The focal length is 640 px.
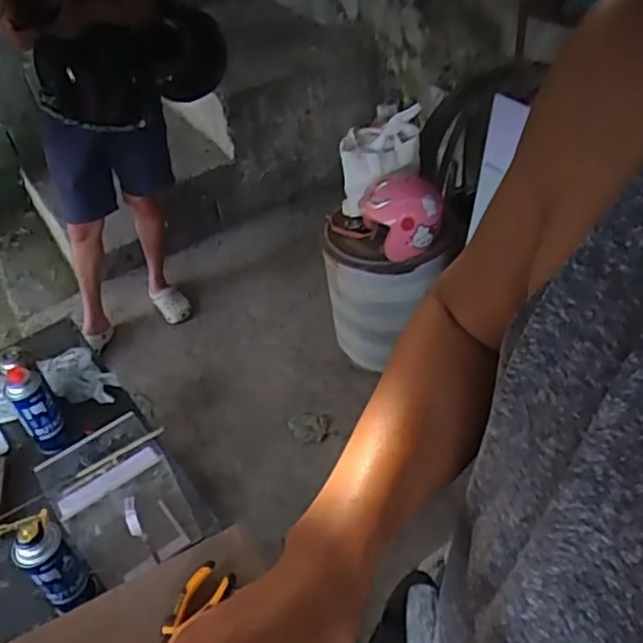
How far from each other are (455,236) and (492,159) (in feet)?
0.986

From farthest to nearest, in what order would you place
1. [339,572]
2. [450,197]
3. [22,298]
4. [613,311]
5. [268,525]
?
[22,298] → [450,197] → [268,525] → [339,572] → [613,311]

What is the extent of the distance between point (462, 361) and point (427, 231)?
132.8 centimetres

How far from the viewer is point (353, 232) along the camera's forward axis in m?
1.878

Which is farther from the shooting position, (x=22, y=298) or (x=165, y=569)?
(x=22, y=298)

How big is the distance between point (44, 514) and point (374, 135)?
1.403 metres

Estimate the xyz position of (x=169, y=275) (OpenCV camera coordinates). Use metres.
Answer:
(-0.593, -0.178, 2.492)

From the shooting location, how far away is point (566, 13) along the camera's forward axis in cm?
123.1

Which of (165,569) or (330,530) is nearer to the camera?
(330,530)

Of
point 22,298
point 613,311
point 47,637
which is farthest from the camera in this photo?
point 22,298

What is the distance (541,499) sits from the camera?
1.008 ft

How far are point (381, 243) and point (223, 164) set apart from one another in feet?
3.743

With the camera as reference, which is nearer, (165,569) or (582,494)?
(582,494)

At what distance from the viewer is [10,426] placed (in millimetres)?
1269

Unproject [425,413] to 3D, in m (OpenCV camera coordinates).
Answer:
(0.068, 0.060, 0.420)

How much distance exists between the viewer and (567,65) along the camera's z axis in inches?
11.70

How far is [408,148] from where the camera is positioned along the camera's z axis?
6.144 ft

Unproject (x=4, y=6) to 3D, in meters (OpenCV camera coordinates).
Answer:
(-0.697, -0.693, 1.408)

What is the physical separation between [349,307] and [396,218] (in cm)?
34.7

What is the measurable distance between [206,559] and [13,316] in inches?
85.36

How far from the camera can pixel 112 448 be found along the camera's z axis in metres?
0.942

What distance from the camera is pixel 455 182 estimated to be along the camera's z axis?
232.1cm

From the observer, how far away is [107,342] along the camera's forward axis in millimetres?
2273
